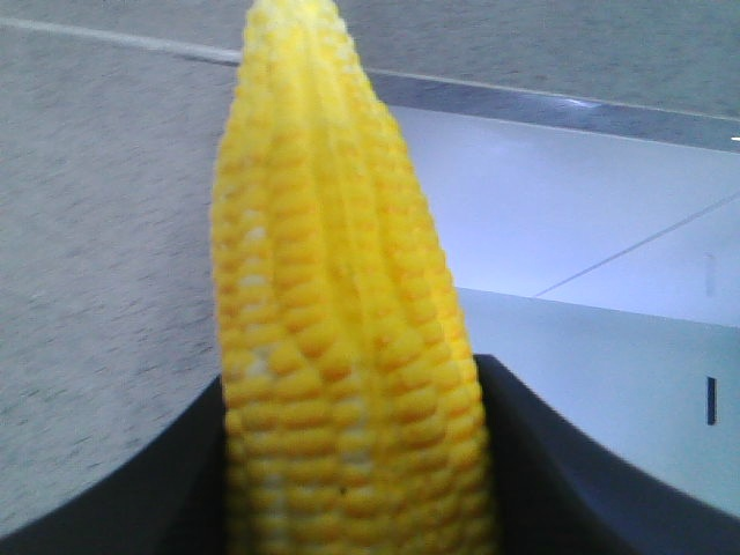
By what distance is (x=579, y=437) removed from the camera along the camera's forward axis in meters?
0.08

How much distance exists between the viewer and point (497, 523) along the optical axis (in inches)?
3.67

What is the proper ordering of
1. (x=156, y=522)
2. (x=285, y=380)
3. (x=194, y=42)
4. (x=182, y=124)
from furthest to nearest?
(x=194, y=42)
(x=182, y=124)
(x=285, y=380)
(x=156, y=522)

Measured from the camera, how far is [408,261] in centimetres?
9.3

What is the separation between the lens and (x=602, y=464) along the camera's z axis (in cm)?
7.6

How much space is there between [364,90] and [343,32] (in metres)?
0.01

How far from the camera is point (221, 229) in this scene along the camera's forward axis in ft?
0.31

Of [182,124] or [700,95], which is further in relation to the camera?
[700,95]

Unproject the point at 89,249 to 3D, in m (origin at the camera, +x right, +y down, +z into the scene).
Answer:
(-0.158, -0.003, 0.343)

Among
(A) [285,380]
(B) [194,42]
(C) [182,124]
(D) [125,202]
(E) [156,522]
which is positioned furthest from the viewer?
(B) [194,42]

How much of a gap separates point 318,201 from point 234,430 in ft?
0.13

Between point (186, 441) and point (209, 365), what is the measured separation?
0.23m

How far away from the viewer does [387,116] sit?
0.343 feet

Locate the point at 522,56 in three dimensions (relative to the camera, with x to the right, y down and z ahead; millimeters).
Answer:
(127, -149, 432)

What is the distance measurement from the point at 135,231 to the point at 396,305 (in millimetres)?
290

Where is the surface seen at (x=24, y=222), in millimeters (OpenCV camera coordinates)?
(-196, -19, 344)

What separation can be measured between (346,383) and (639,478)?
41mm

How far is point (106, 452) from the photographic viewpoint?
28.3 centimetres

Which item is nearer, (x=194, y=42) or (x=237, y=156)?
(x=237, y=156)

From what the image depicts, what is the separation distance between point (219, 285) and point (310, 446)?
3.0 cm

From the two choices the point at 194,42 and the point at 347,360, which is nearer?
the point at 347,360

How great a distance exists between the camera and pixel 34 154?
36.8 centimetres

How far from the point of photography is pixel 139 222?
34.9cm
